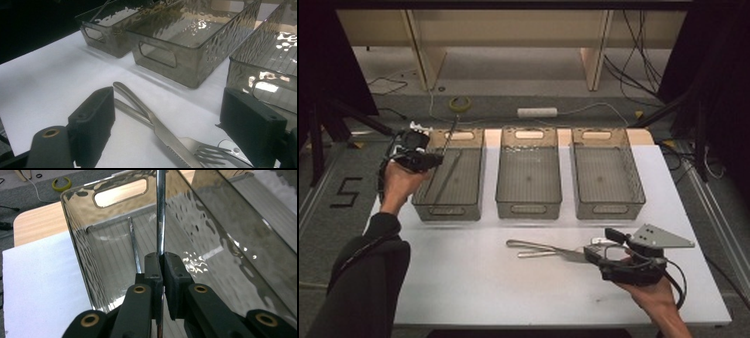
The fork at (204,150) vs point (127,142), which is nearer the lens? the fork at (204,150)
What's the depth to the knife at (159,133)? 20.3 cm.
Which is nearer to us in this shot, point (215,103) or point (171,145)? It looks like point (171,145) is nearer.
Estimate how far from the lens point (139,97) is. The camera is 27.4 cm from point (139,97).
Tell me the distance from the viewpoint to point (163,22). It's roughly 37.0 cm from the lens.
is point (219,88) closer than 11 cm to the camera no
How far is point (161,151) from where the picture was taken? I'd say 19.8 cm.
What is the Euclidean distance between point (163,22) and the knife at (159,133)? The distance is about 26.0 cm.
